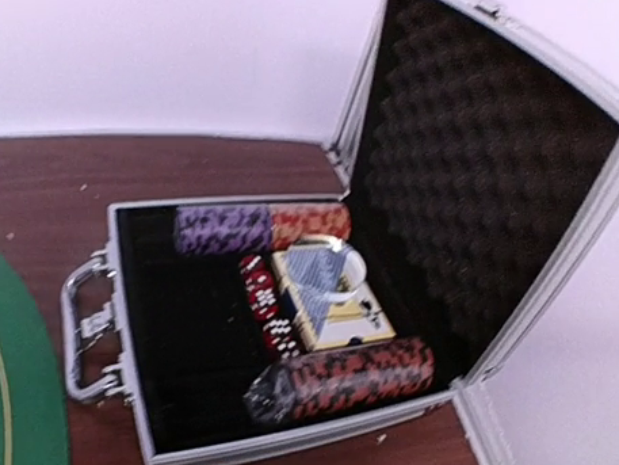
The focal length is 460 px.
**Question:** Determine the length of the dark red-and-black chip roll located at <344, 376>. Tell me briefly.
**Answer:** Around 4.9 inches long.

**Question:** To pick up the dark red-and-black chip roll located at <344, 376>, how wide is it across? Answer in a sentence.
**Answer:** It measures about 1.4 inches.

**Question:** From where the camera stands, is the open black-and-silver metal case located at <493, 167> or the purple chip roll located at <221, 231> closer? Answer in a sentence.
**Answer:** That's the open black-and-silver metal case.

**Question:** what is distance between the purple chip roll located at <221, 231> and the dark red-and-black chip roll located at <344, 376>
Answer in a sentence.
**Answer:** The distance is about 5.5 inches.

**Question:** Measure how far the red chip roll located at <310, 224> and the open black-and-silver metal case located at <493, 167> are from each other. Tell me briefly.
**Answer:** Roughly 6.2 inches in a straight line.

